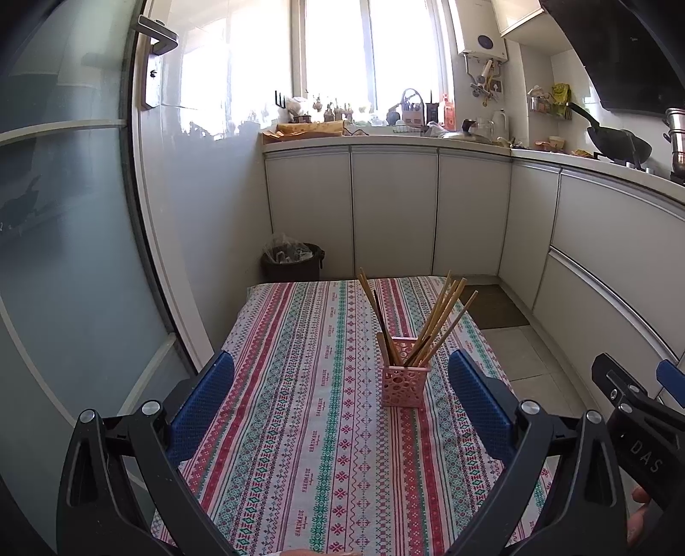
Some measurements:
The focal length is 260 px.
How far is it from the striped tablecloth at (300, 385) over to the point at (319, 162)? ~0.95 meters
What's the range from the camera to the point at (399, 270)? ~1.30 meters
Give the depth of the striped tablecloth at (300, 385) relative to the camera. ~0.46 meters
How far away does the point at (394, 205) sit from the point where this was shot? ~1.16 meters
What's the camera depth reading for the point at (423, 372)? ~0.36 meters
